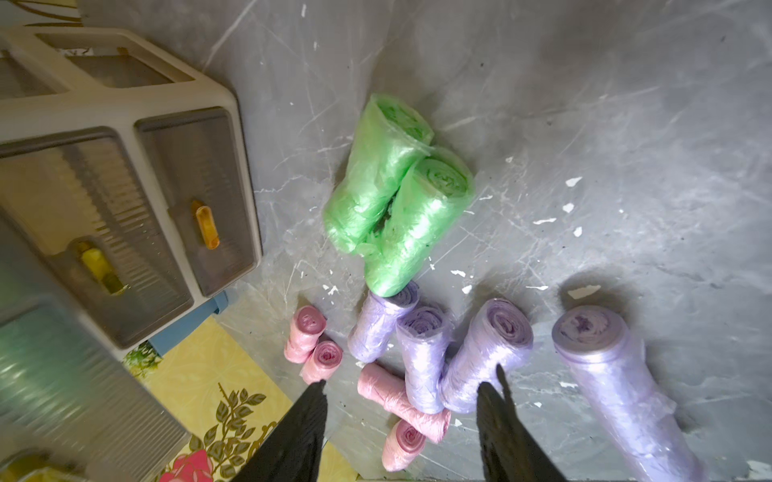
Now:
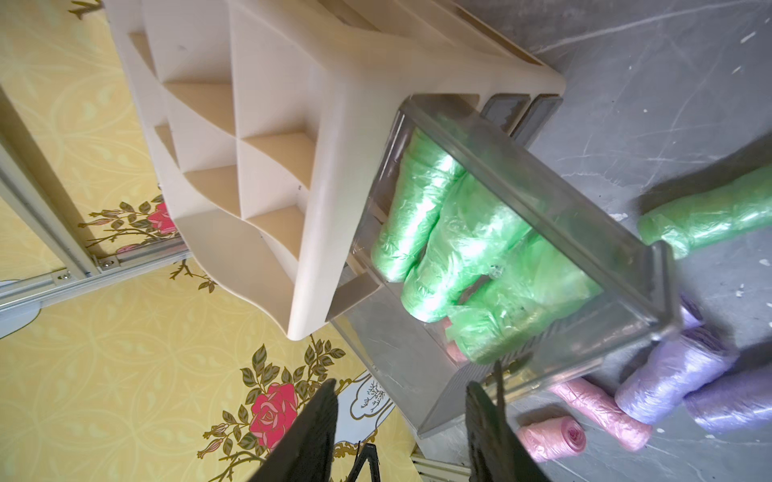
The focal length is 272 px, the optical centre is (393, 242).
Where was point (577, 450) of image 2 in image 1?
[411, 451]
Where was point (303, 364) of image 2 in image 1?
[215, 423]
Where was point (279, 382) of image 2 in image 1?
[187, 452]
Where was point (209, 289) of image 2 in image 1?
hidden
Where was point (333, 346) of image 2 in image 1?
[250, 393]
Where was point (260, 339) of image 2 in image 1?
hidden
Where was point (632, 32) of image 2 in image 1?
[243, 27]
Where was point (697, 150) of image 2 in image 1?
[338, 133]
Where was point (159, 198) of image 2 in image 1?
out of view
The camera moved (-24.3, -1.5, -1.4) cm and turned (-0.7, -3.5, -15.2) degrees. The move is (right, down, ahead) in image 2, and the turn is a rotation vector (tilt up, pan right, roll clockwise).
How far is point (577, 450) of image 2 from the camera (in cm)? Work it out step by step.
Match in image 1: (411, 451)
Lens distortion: small, but non-square pixels can throw off triangulation
Estimated depth ~ 32.7 cm
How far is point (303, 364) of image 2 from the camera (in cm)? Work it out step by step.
Match in image 1: (215, 423)
Lens distortion: small, but non-square pixels can throw off triangulation
Estimated depth ~ 68.3 cm
